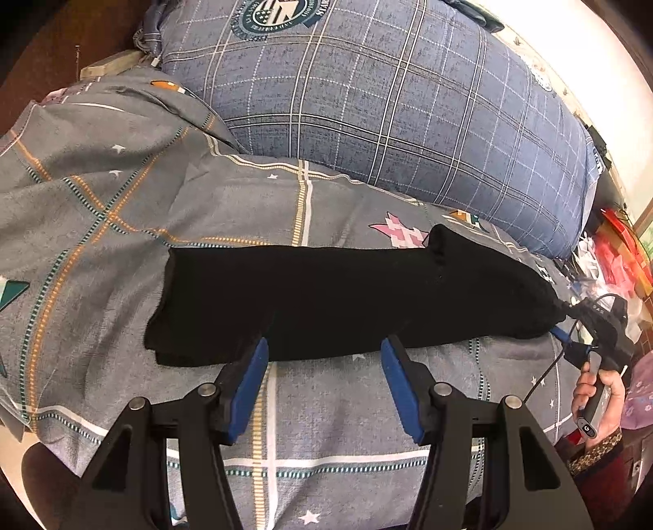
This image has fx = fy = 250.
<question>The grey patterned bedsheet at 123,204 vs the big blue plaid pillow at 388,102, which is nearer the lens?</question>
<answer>The grey patterned bedsheet.</answer>
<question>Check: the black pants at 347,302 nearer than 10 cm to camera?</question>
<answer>No.</answer>
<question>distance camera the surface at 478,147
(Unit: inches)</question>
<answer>15.8 in.</answer>
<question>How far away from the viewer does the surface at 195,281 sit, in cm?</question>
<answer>19.7 cm.</answer>
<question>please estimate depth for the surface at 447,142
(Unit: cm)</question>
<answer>39.8 cm.</answer>
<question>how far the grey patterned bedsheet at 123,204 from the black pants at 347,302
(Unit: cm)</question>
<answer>24.9 cm.</answer>
